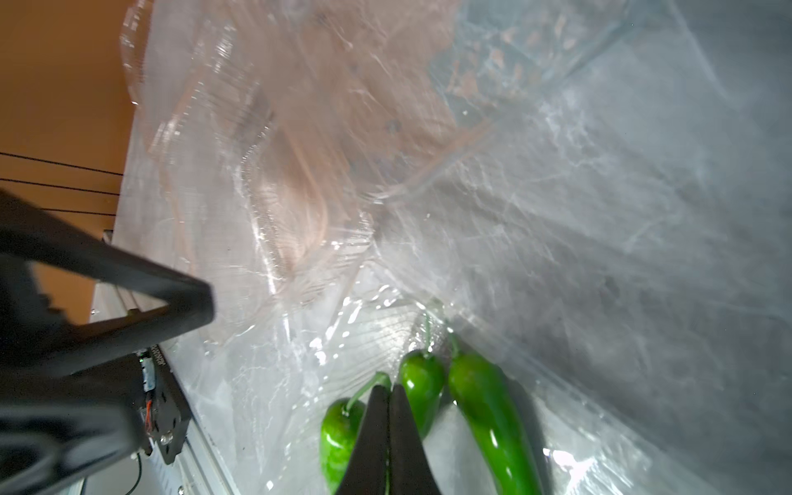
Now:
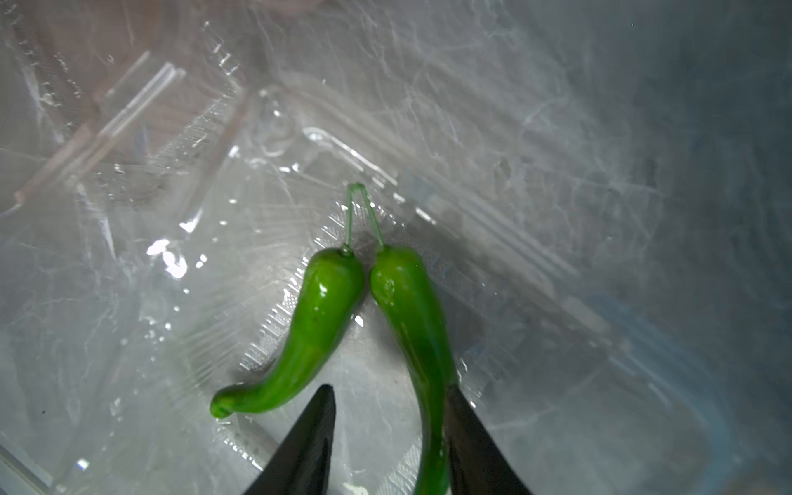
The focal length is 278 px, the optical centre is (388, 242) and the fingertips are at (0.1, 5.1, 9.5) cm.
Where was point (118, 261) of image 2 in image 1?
[291, 345]
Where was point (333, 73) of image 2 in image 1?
[435, 208]
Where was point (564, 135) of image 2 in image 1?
[684, 254]
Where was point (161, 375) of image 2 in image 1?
[313, 436]
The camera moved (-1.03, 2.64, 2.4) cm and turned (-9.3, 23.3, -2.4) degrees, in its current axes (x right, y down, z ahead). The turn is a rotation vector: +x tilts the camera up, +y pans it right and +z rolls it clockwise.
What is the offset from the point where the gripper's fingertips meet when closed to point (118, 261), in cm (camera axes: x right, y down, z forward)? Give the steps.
Match in image 1: (291, 345)
Lens distortion: small, but non-square pixels can throw off triangulation
Estimated depth ≈ 14.9 cm
Right of the camera = (x - centre x) * depth / focal length = (118 - 388) * 14.9 / 278 = -14.5 cm
Down from the camera = (y - centre y) * depth / focal length = (261 - 242) * 14.9 / 278 = 1.0 cm
From the fingertips = (right, down, depth) - fingertips = (-14.5, 1.0, 14.9) - (0.1, 5.1, 9.5) = (-14.6, -4.1, 5.4) cm
Between the fingers? no
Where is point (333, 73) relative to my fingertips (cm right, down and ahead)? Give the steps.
Match in image 1: (435, 208)
Lens distortion: small, but non-square pixels can throw off triangulation
Estimated depth ≈ 11.9 cm
Right of the camera ≈ -2.3 cm
Down from the camera ≈ -6.8 cm
From the fingertips = (right, down, depth) - fingertips = (-2.3, -6.8, 11.9) - (0.1, 5.1, 9.5) = (-2.4, -11.9, 2.4) cm
Between the fingers? no
